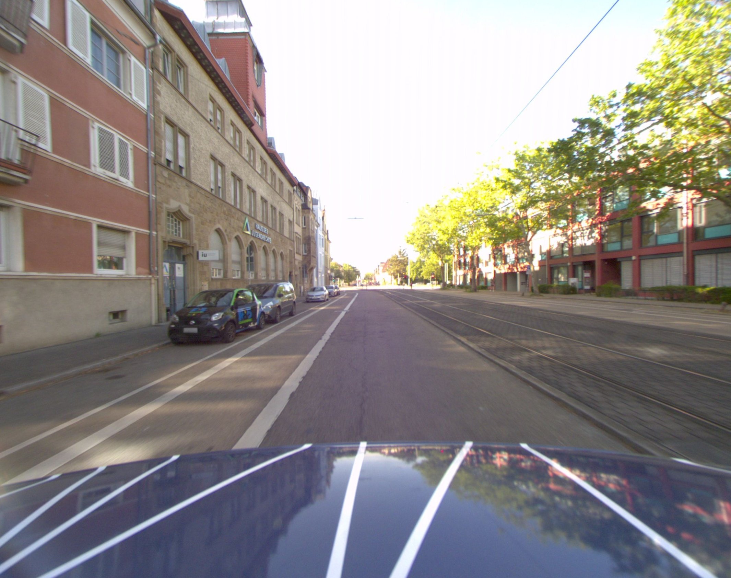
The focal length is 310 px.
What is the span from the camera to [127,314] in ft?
34.8

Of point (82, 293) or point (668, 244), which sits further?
point (668, 244)

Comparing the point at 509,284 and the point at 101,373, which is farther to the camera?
the point at 509,284

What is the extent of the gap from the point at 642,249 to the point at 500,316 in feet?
59.4

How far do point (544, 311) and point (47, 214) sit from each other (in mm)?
18529

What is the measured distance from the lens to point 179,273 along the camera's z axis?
47.2 feet

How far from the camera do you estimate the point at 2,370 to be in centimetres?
636

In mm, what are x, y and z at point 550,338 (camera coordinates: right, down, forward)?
(4797, 1296, 8184)

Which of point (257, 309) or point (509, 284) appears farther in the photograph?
point (509, 284)

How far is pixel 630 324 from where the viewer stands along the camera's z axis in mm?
11104

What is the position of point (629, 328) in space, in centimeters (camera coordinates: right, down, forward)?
(799, 121, 955)

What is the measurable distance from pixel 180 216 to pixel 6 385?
394 inches

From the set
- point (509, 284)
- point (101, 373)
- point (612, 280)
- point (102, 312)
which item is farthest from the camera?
point (509, 284)

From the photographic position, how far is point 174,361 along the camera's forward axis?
24.1 feet

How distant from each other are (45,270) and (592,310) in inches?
861

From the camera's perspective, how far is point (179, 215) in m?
13.8

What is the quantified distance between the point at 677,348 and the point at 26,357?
48.9 ft

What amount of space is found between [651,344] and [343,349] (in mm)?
7212

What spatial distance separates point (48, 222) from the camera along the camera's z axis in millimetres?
8028

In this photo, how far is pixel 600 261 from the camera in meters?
27.3

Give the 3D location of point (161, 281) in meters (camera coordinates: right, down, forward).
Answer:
(-8.25, -0.28, 12.49)

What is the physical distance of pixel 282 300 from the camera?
1368 centimetres

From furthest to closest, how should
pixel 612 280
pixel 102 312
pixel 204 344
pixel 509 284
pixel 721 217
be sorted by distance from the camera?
pixel 509 284
pixel 612 280
pixel 721 217
pixel 102 312
pixel 204 344
